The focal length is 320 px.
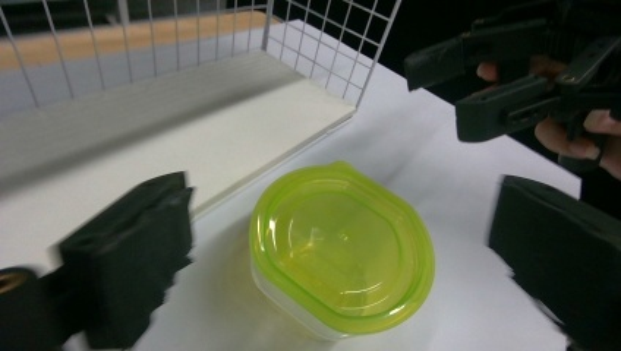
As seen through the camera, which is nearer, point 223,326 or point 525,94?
point 525,94

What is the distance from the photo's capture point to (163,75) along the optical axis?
325 millimetres

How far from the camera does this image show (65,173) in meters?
0.216

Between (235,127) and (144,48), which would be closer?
(235,127)

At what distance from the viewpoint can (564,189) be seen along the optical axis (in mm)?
388

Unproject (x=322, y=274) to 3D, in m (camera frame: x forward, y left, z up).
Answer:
(0.164, -0.006, -0.051)

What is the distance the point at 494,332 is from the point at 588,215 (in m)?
0.203

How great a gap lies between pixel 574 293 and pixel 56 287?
0.341 ft

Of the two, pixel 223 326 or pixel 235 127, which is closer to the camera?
pixel 223 326

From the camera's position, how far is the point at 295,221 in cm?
18.3

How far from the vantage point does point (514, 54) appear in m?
0.204

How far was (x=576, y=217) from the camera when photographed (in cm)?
6.8

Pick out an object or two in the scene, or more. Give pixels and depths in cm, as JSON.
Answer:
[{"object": "container", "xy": [340, 247], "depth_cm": 17.9}]

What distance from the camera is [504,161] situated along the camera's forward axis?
1.308 feet

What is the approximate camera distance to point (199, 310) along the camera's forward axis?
0.621 feet

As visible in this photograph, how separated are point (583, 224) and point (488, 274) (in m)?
0.230

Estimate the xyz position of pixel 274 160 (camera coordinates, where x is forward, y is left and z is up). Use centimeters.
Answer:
(28.0, 3.2, 1.4)

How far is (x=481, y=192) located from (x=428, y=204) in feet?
0.260
